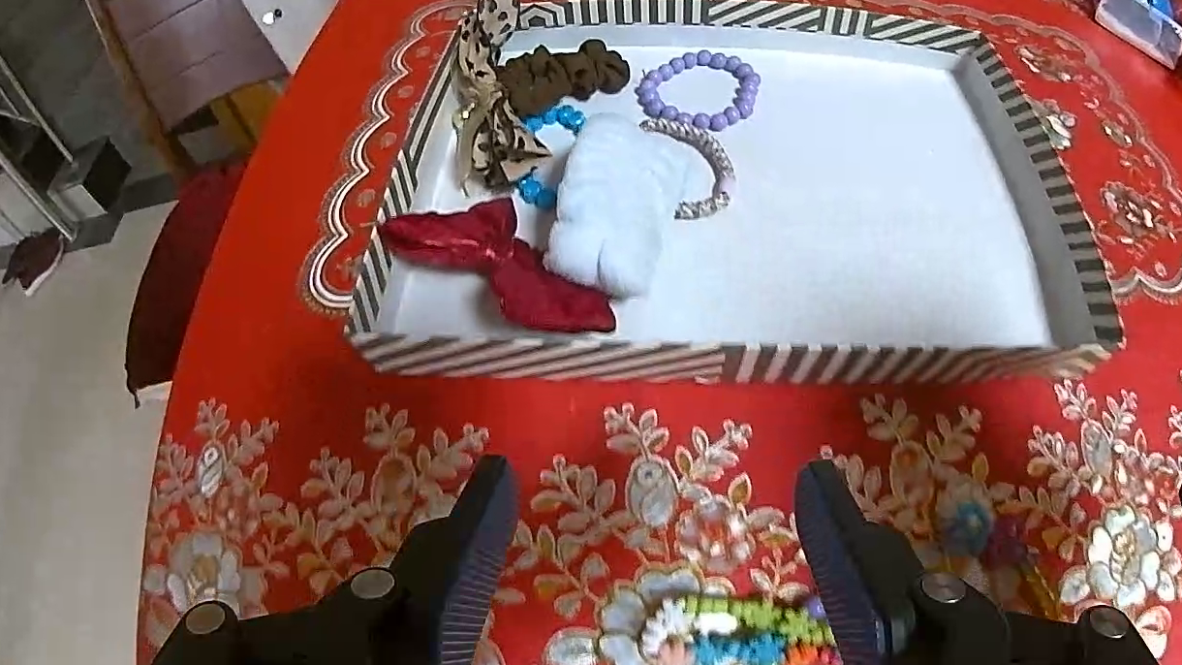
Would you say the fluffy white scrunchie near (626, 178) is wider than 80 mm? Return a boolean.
False
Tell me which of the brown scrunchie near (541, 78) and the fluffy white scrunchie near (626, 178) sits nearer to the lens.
fluffy white scrunchie
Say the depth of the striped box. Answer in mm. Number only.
221
